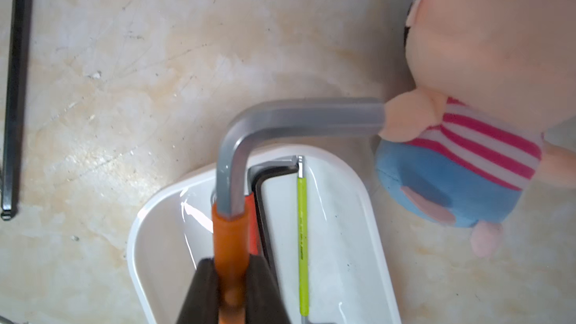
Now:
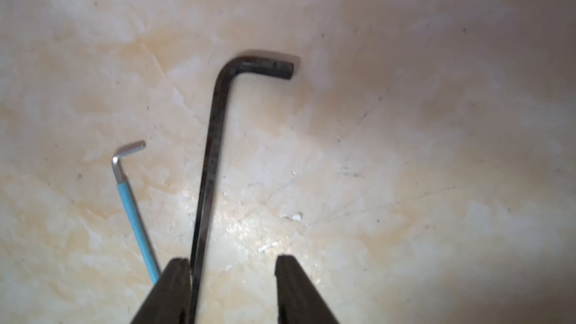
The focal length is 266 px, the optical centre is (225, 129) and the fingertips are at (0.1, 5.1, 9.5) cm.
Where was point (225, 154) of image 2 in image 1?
[34, 22]
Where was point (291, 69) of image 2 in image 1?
out of view
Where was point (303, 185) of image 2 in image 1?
[100, 47]
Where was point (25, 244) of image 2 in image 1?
out of view
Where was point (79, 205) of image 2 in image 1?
out of view
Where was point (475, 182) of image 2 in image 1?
[219, 40]
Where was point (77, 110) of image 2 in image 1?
out of view
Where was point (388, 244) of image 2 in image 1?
[165, 94]
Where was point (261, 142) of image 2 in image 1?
[64, 11]
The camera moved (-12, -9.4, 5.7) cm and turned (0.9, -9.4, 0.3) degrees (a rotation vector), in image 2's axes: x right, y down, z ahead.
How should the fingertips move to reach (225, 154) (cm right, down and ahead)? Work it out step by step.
Match in image 1: (34, 22)
Lens distortion: small
Without the rotation = (34, 22) rotated by (-0.9, 9.4, -0.3) degrees = (94, 37)
Disparity in x = 94 - 225 = -131 px
Pixels from centre = 94 - 225 = -131 px
Depth = (focal length * move right - pixels from centre * move ahead) / disparity = (266 * (-12) - (-131) * 5.7) / (-131) = (-3192 - (-746.7)) / (-131) = -2445.3 / (-131) = 18.7 cm
Right of the camera = (x - centre x) * depth / focal length = (225 - 225) * 18.7 / 266 = 0.0 cm
Down from the camera = (y - centre y) * depth / focal length = (154 - 129) * 18.7 / 266 = 1.8 cm
From the fingertips = (right, down, depth) - fingertips = (0.0, 1.8, 18.7) - (0.1, 5.1, 9.5) = (-0.1, -3.3, 9.2) cm
Between the fingers? no
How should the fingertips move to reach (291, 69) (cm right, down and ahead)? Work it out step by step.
Match in image 1: out of view, so can't triangulate
Depth ≈ 16.3 cm
Right of the camera ≈ 4.1 cm
Down from the camera ≈ -3.4 cm
From the fingertips = (right, down, depth) - fingertips = (4.1, -3.4, 16.3) - (0.1, 5.1, 9.5) = (4.0, -8.5, 6.8) cm
Between the fingers? no
